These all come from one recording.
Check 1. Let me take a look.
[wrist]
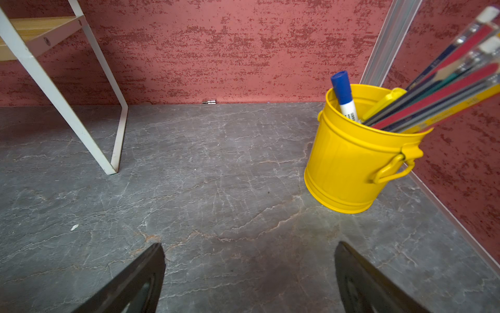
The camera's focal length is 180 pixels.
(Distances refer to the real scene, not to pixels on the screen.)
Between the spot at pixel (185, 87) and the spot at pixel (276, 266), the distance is 406mm.
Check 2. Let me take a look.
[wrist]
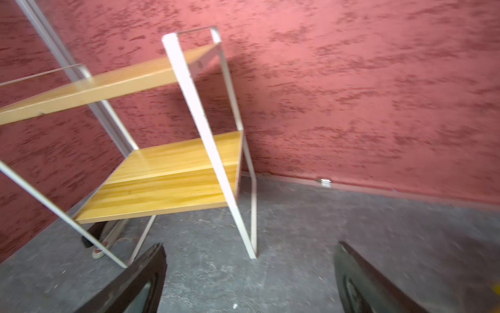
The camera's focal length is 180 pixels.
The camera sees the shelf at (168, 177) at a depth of 335mm.
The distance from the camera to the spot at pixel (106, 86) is 174mm.
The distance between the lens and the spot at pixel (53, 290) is 383mm.
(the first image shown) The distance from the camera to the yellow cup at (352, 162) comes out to 175mm.
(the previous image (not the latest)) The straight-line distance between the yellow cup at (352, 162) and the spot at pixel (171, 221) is 211mm.
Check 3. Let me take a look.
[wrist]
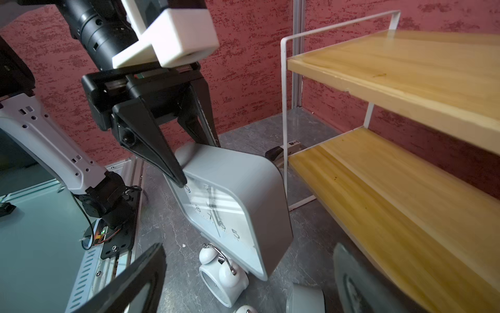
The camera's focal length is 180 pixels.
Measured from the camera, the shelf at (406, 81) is 144mm away.
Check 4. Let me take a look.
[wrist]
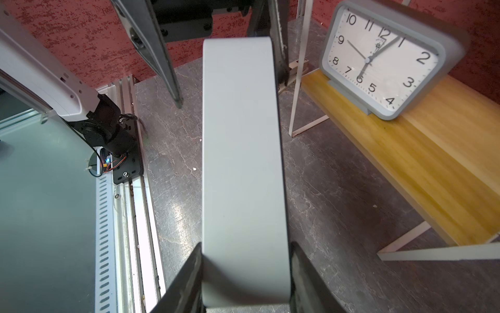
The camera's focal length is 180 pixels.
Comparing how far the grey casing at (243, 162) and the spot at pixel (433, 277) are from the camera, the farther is the spot at pixel (433, 277).
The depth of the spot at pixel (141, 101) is 576mm.
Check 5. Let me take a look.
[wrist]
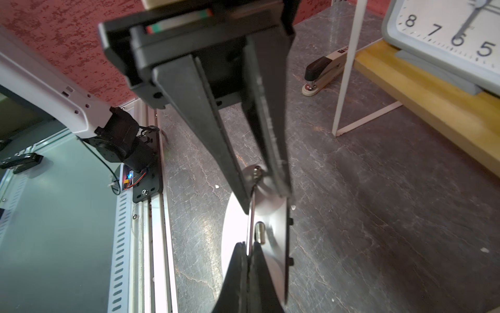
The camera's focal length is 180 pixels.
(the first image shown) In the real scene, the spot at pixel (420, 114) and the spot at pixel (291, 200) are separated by 152mm, point to point.
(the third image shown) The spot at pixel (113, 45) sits 156mm from the camera.
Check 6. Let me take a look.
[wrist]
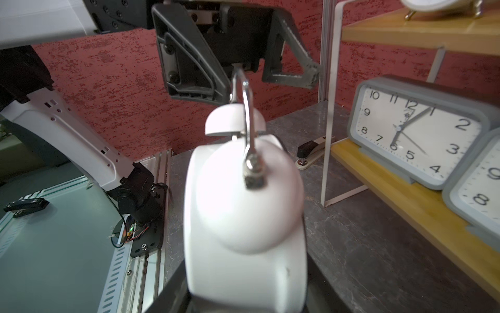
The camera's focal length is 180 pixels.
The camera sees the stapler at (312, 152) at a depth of 500mm.
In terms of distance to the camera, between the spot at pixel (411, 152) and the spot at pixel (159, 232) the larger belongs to the spot at pixel (159, 232).
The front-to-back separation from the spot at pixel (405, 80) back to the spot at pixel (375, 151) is 41mm.
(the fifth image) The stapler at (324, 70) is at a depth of 402mm.
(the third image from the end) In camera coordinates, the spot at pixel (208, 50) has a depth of 99mm.
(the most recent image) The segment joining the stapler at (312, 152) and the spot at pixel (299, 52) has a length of 379mm.
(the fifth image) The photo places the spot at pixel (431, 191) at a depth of 270mm.
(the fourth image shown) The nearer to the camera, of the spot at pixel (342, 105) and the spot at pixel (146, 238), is the spot at pixel (342, 105).
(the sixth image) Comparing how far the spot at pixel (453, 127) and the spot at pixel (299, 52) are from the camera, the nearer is the spot at pixel (299, 52).
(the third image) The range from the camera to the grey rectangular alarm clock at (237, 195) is 113mm.
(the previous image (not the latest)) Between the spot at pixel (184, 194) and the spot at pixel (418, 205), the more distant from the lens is the spot at pixel (184, 194).
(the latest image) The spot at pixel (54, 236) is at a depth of 502mm.
